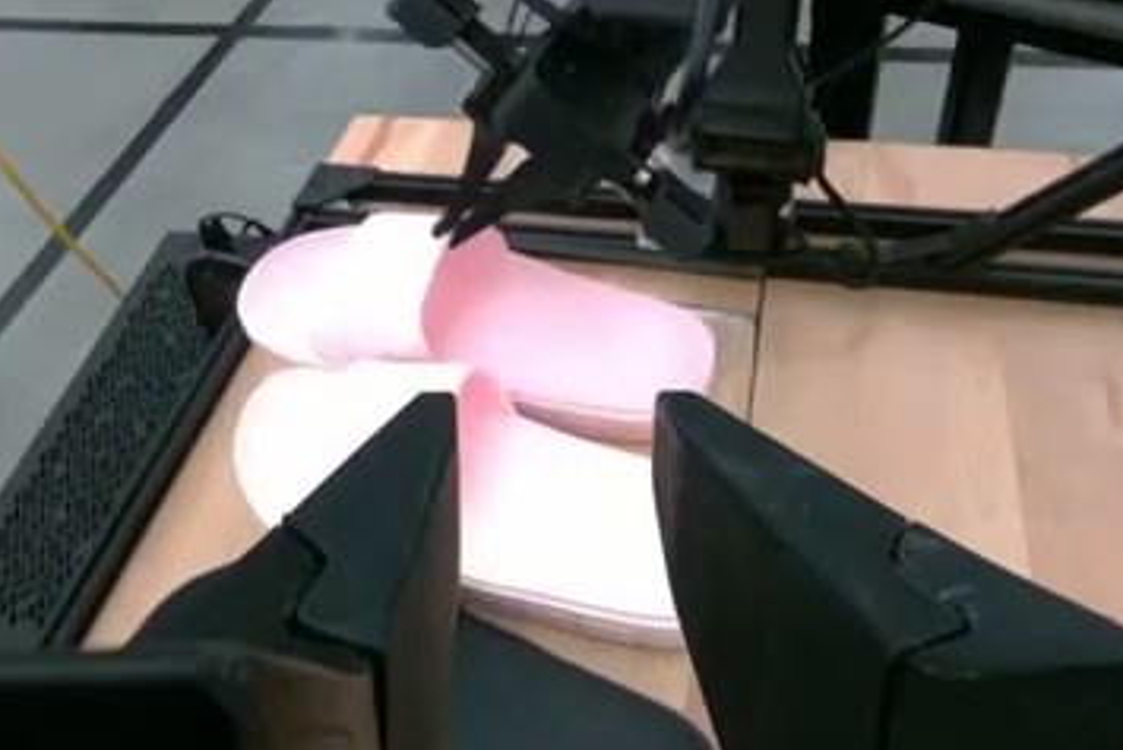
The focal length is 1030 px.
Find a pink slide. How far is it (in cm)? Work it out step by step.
Position in the image: (362, 295)
Edges: (256, 264), (711, 374)
Span in the image = √((711 - 256)² + (374 - 264)²) = 468 px
True span ≈ 25.3 cm
Depth = focal length · true span / span in the image = 1030 · 25.3 / 468 = 55.7 cm
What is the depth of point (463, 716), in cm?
38.7
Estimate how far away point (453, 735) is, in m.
0.382
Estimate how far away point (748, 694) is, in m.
0.080
